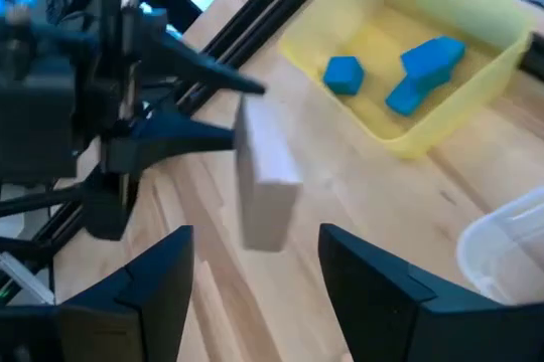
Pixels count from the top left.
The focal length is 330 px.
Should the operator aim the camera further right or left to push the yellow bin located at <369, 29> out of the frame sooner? left
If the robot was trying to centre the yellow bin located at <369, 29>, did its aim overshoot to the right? no
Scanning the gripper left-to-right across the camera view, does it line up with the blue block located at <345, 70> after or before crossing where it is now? after
